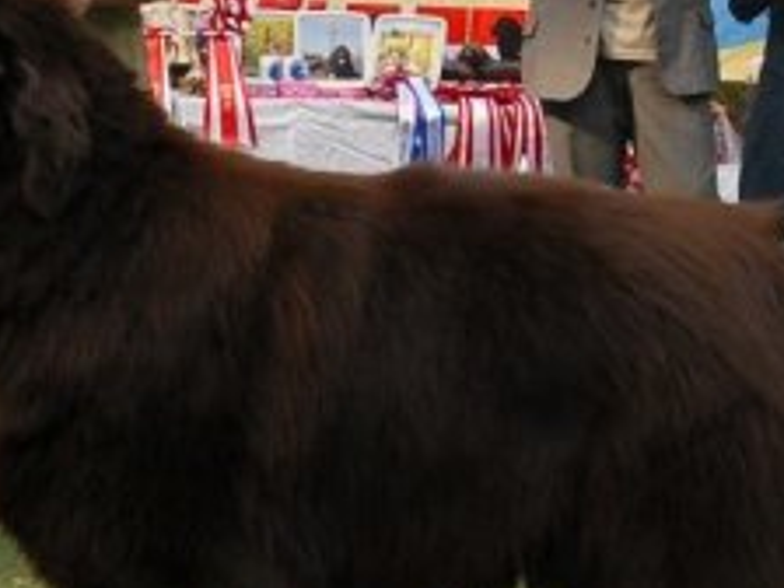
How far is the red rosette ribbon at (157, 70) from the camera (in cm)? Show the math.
Edges: (153, 15), (160, 104)
Real size ≈ 34.9 cm
Size in the image = √((160 - 153)² + (104 - 15)²) = 89 px
Focal length ≈ 3150 px
Distance = focal length · real size / size in the image = 3150 · 34.9 / 89 = 1235.2 cm
